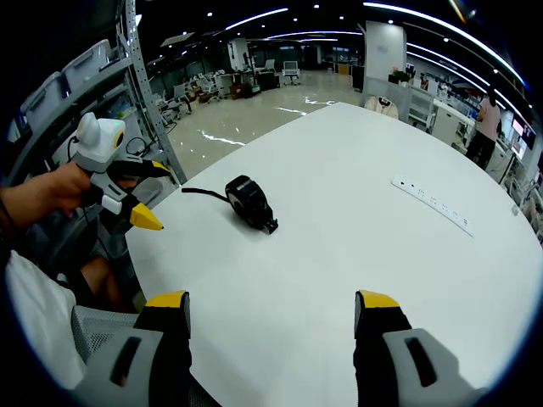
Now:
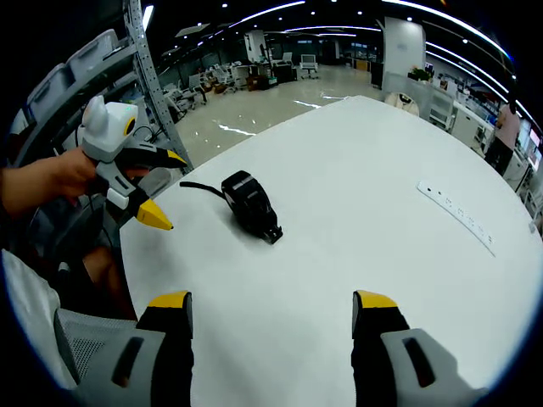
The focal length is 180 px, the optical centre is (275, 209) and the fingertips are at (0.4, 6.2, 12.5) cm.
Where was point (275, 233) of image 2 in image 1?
[272, 225]
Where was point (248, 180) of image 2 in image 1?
[248, 182]
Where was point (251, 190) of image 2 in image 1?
[252, 190]
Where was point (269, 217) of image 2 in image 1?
[266, 212]
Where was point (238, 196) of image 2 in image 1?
[242, 195]
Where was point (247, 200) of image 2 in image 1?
[249, 198]
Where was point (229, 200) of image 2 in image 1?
[232, 200]
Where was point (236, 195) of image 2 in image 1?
[240, 194]
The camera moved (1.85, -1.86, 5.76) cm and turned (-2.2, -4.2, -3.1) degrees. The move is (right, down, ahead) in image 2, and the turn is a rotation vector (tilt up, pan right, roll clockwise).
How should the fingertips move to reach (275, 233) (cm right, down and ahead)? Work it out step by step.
In image 1: (272, 225)
Lens distortion: small
With the camera's turn undone = (272, 225) rotated by (2.2, 4.2, 3.1) degrees = (285, 218)
Parallax in y = 218 - 233 = -15 px
Pixels from centre = 218 - 209 = 9 px
Depth = (focal length * move down - pixels from centre * move ahead) / parallax = (180 * (-1.86) - 9 * 5.76) / (-15) = (-334.8 - 51.84) / (-15) = -386.64 / (-15) = 25.8 cm
Right of the camera = (x - centre x) * depth / focal length = (275 - 275) * 25.8 / 180 = 0.0 cm
Down from the camera = (y - centre y) * depth / focal length = (233 - 209) * 25.8 / 180 = 3.4 cm
Offset = (right, down, depth) - fingertips = (0.0, 3.4, 25.8) - (0.4, 6.2, 12.5) = (-0.4, -2.8, 13.3) cm
Between the fingers? no
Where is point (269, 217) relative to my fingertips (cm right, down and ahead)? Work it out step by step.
In image 1: (266, 212)
Lens distortion: small
With the camera's turn undone = (266, 212) rotated by (2.2, 4.2, 3.1) degrees = (279, 205)
Parallax in y = 205 - 217 = -12 px
Pixels from centre = 205 - 209 = -4 px
Depth = (focal length * move down - pixels from centre * move ahead) / parallax = (180 * (-1.86) - (-4) * 5.76) / (-12) = (-334.8 - (-23.04)) / (-12) = -311.76 / (-12) = 26.0 cm
Right of the camera = (x - centre x) * depth / focal length = (269 - 275) * 26.0 / 180 = -0.9 cm
Down from the camera = (y - centre y) * depth / focal length = (217 - 209) * 26.0 / 180 = 1.2 cm
Offset = (right, down, depth) - fingertips = (-0.9, 1.2, 26.0) - (0.4, 6.2, 12.5) = (-1.3, -5.0, 13.5) cm
Between the fingers? no
